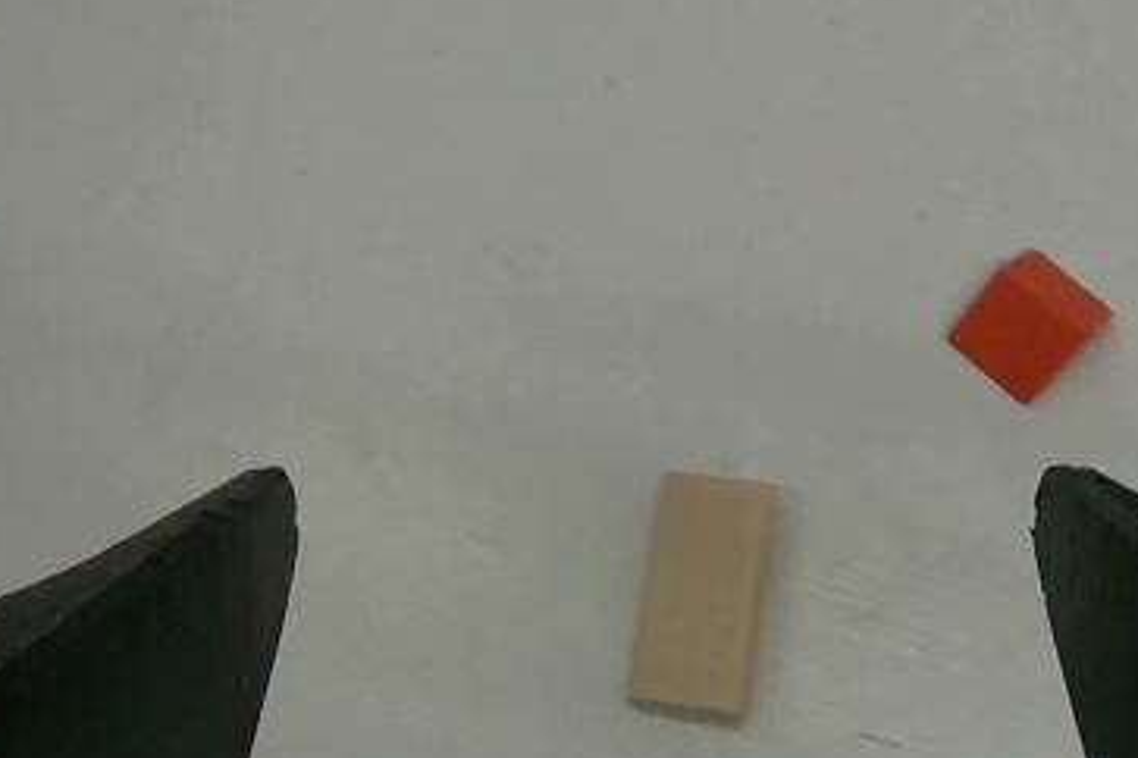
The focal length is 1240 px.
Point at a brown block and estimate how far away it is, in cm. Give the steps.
Position in the image: (716, 521)
Opposite edges: (685, 713), (722, 481)
Size in the image = sqrt((722 - 685)**2 + (713 - 481)**2) = 235 px
Physical size ~ 5.8 cm
Depth = focal length * physical size / size in the image = 1240 * 5.8 / 235 = 30.6 cm
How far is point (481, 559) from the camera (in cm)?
33.4
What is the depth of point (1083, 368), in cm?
33.6
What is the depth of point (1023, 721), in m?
0.304
